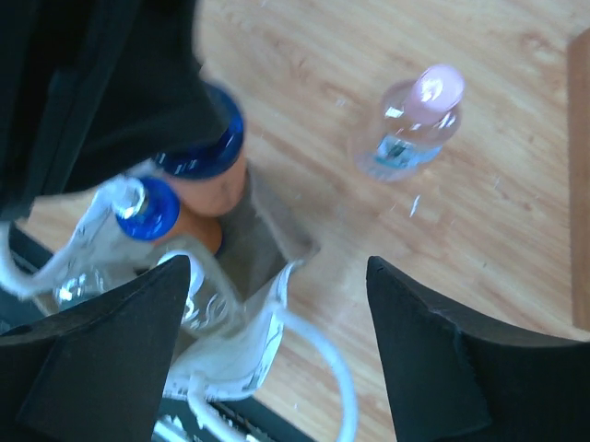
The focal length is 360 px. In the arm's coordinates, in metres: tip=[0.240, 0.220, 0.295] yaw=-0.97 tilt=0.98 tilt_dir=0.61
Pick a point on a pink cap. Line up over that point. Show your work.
Pink cap: at (437, 91)
Spot straight below the gripper: (287, 263)
Error right in the picture ~ 0.100 m
Error up in the picture ~ 0.113 m
Picture right, in the arm's axes = (cos(yaw), sin(yaw)) = (cos(-0.97), sin(-0.97)) = (0.565, -0.825)
Picture up, in the arm's axes = (-sin(yaw), cos(yaw)) = (0.825, 0.565)
Move = error right * picture right + error up * picture up = 0.100 * (0.565, -0.825) + 0.113 * (0.825, 0.565) = (0.150, -0.019) m
Target = tip + move = (0.240, 0.220) + (0.150, -0.019) = (0.390, 0.201) m
Distance to move = sqrt(0.150**2 + (-0.019)**2) = 0.151 m
Lined up before moving (within 0.02 m)? 0.151 >= 0.02, so no
